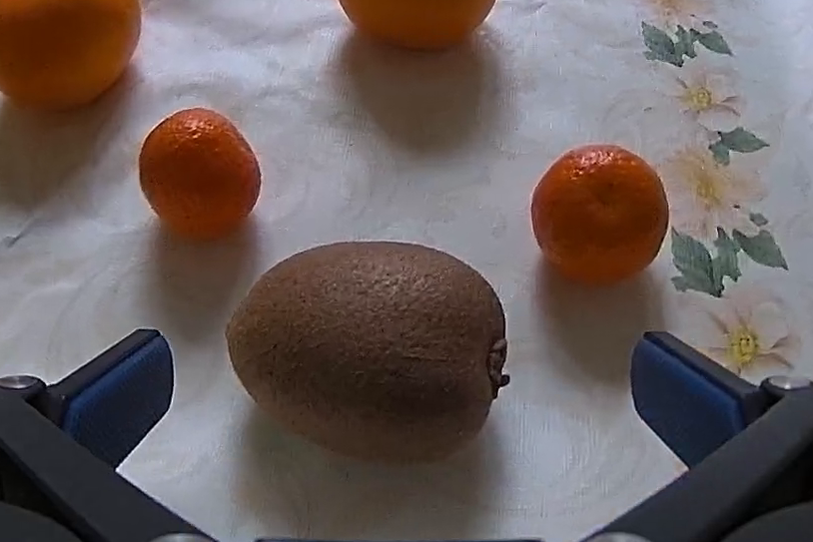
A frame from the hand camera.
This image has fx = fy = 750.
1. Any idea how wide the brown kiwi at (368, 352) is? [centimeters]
About 6.0 cm, judging by the image.
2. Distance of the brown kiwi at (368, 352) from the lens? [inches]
Maybe 5.6 in.
